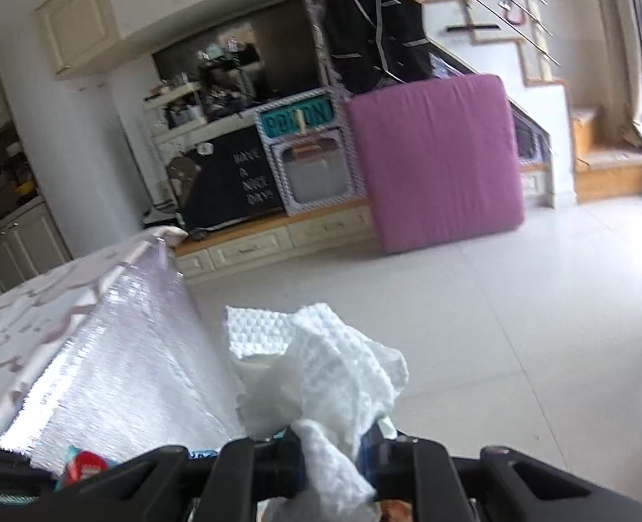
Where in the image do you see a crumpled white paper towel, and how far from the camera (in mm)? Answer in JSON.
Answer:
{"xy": [328, 373], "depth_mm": 113}

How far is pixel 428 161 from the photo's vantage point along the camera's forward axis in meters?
1.775

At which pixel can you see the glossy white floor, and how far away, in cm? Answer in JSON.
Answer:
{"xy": [523, 323], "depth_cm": 129.8}

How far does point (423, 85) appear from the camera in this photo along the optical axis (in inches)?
65.96

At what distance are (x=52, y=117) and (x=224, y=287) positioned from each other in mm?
1485

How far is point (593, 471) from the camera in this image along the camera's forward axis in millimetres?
736

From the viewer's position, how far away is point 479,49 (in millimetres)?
1706

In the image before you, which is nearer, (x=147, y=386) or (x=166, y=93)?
(x=147, y=386)

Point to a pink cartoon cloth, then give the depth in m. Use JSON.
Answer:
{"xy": [23, 323], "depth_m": 0.481}

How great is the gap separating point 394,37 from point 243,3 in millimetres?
902

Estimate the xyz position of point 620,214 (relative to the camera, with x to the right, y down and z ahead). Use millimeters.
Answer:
(1574, -307, 1770)

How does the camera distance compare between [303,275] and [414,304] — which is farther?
[303,275]

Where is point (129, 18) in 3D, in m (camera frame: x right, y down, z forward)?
(-0.976, -1.276, 1.691)

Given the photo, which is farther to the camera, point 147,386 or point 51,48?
point 51,48

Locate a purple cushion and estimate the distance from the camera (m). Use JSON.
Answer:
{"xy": [439, 161], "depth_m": 1.768}

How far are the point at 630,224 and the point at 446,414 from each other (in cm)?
149.9

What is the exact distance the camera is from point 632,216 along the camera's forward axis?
1.718 m

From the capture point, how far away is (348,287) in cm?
183.7

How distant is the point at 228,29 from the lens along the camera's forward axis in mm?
2137

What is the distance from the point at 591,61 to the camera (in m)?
2.001

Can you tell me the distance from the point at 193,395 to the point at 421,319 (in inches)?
42.27

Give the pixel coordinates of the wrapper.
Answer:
(84,464)
